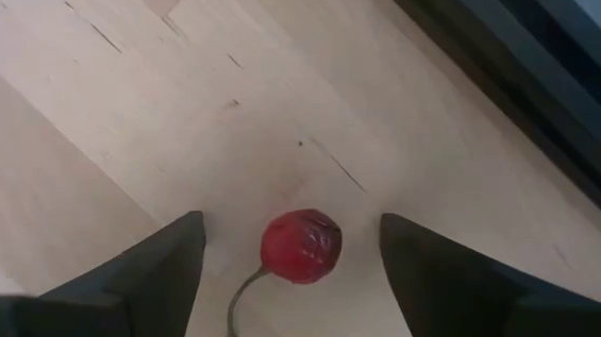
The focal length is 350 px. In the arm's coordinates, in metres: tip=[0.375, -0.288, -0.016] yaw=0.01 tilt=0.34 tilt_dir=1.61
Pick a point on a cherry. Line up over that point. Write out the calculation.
Cherry: pixel (300, 246)
Spot straight below the gripper: (295, 240)
Gap right in the picture ≈ 0.001 m
Gap up in the picture ≈ 0.001 m
Picture right, in the arm's axes = (cos(yaw), sin(yaw)) = (cos(0.01), sin(0.01)) = (1.000, 0.010)
Picture up, in the arm's axes = (-sin(yaw), cos(yaw)) = (-0.010, 1.000)
Move = gap right · picture right + gap up · picture up = 0.001 · (1.000, 0.010) + 0.001 · (-0.010, 1.000) = (0.001, 0.001) m
Target = tip + move = (0.375, -0.288) + (0.001, 0.001) = (0.376, -0.287) m
Distance to move = √(0.001² + 0.001²) = 0.001 m
Lined up before moving (within 0.02 m)? 0.001 < 0.02, so yes
